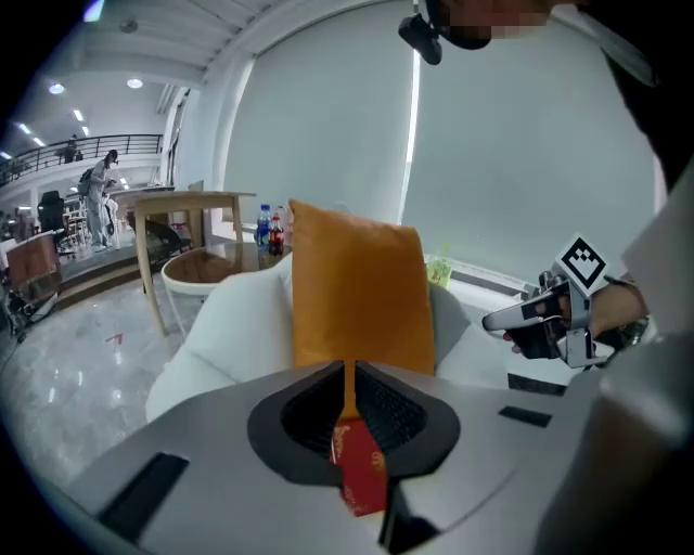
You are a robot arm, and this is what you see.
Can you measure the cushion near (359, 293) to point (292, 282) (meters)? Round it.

0.13 meters

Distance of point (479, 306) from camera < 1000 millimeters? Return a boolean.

true

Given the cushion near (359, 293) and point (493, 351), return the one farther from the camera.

point (493, 351)

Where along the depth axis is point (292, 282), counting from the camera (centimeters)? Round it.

32 centimeters

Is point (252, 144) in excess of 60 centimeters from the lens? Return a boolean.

true

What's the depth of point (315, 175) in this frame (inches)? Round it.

36 inches

